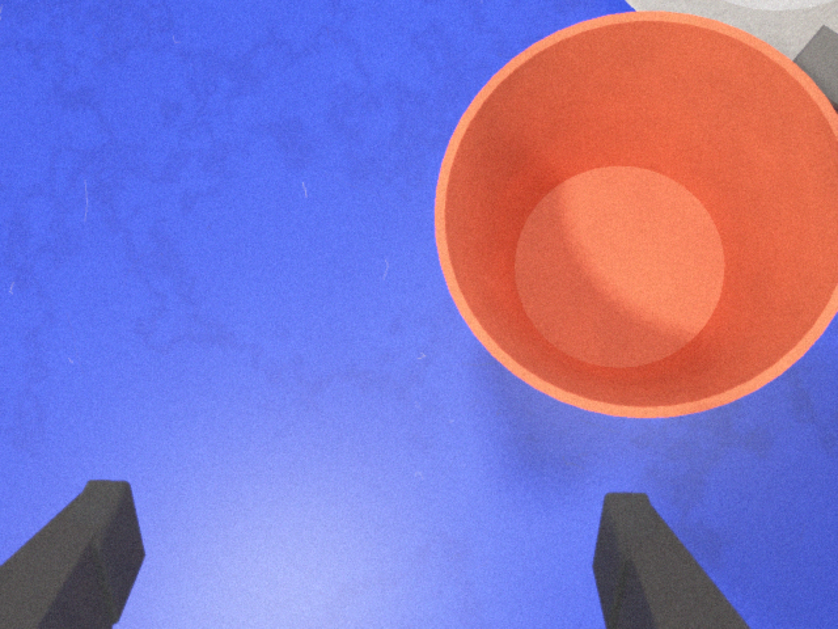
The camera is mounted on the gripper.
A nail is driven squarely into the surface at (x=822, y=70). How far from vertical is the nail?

around 0 degrees

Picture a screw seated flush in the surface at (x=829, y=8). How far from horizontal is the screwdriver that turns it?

around 72 degrees

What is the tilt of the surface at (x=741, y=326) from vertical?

around 11 degrees

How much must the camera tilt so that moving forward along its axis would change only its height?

around 12 degrees

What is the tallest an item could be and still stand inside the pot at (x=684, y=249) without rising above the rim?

around 8.4 cm

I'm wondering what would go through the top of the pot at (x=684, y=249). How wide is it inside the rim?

around 10.3 cm

